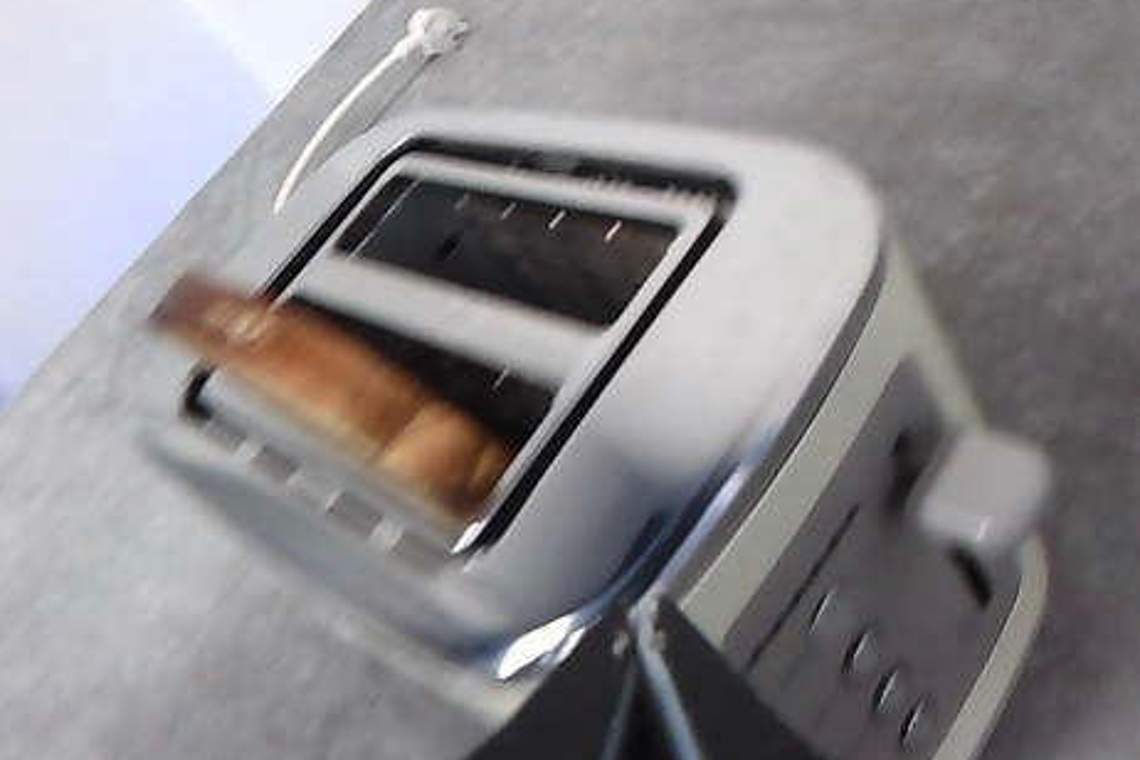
If this photo were rotated 90 degrees clockwise, would the toaster at <679, 312> be below or above the bread at <294, 356>?
A) below B) above
Answer: A
If a robot used the bread at <294, 356>'s position as its estimate of where the toaster at <679, 312> is, which way would that estimate be off in the image, right or left?
A) left B) right
Answer: A
